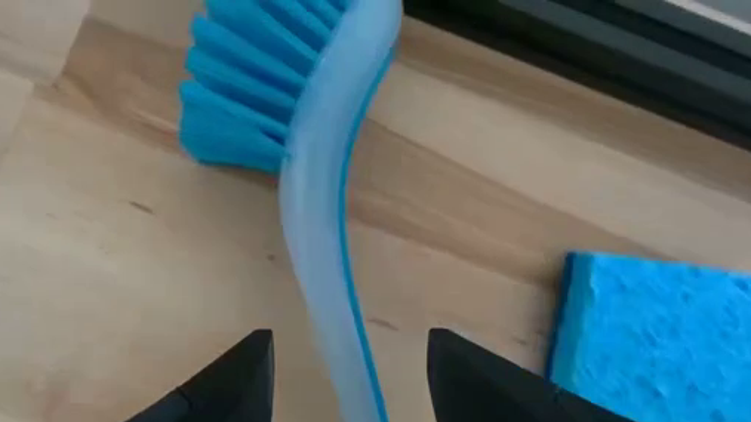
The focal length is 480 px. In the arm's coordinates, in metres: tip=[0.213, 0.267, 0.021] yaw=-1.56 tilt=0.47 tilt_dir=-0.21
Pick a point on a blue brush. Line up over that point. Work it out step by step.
Blue brush: pixel (288, 57)
Spot straight below the gripper: (341, 350)
Error right in the image ≈ -0.015 m
Error up in the image ≈ 0.071 m
Image right, in the arm's axes = (cos(yaw), sin(yaw)) = (cos(-1.56), sin(-1.56)) = (0.011, -1.000)
Image up, in the arm's axes = (-sin(yaw), cos(yaw)) = (1.000, 0.011)
Move = error right · image right + error up · image up = -0.015 · (0.011, -1.000) + 0.071 · (1.000, 0.011) = (0.071, 0.016) m
New position = tip + move = (0.213, 0.267) + (0.071, 0.016) = (0.284, 0.283) m
Distance to move = √(0.071² + 0.016²) = 0.073 m
Lined up before moving (within 0.02 m)? 0.073 ≥ 0.02, so no
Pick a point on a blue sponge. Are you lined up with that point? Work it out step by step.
Blue sponge: pixel (667, 354)
Spot straight below the gripper: (341, 350)
Error right in the image ≈ 0.094 m
Error up in the image ≈ -0.003 m
Image right, in the arm's axes = (cos(yaw), sin(yaw)) = (cos(-1.56), sin(-1.56)) = (0.011, -1.000)
Image up, in the arm's axes = (-sin(yaw), cos(yaw)) = (1.000, 0.011)
Move = error right · image right + error up · image up = 0.094 · (0.011, -1.000) + (-0.003) · (1.000, 0.011) = (-0.002, -0.094) m
New position = tip + move = (0.213, 0.267) + (-0.002, -0.094) = (0.211, 0.173) m
Distance to move = √((-0.002)² + (-0.094)²) = 0.094 m
Lined up (within 0.02 m)? 0.094 ≥ 0.02, so no
